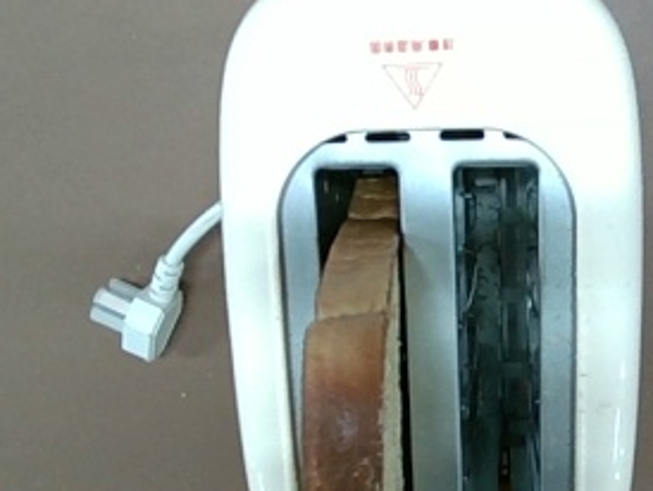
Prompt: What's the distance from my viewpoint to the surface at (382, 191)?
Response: 12.5 in

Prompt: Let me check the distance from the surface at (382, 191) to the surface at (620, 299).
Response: 3.5 in

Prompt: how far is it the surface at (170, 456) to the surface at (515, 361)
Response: 9.8 in

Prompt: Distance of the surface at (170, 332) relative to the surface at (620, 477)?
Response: 9.9 in

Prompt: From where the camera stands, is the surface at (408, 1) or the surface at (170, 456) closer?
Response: the surface at (408, 1)

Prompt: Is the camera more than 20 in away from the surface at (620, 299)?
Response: no

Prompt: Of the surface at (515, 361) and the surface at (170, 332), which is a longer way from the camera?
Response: the surface at (170, 332)

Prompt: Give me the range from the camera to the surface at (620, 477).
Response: 11.2 in

